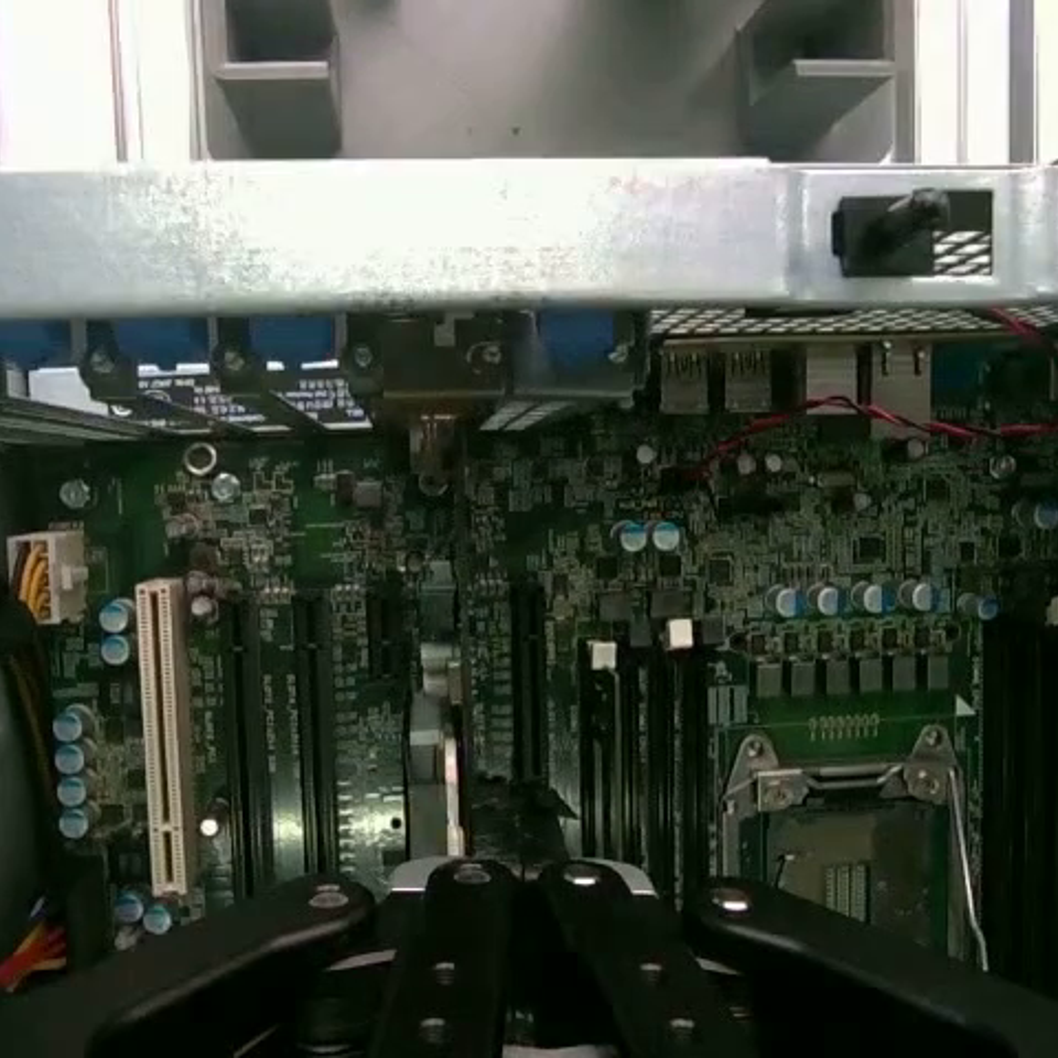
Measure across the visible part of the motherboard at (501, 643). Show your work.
Actual size ≈ 27.6 cm
Edges: (47, 636), (984, 651)
Size in the image = √((984 − 47)² + (651 − 636)²) = 937 px
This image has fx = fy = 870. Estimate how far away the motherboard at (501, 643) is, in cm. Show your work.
Distance from the camera = focal length × actual size ÷ size in the image = 870 × 27.6 ÷ 937 = 25.6 cm
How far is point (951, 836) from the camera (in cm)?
26.3
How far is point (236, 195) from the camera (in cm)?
9.5
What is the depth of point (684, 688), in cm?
25.3
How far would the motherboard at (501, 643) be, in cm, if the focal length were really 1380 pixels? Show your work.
Distance from the camera = focal length × actual size ÷ size in the image = 1380 × 27.6 ÷ 937 = 40.6 cm
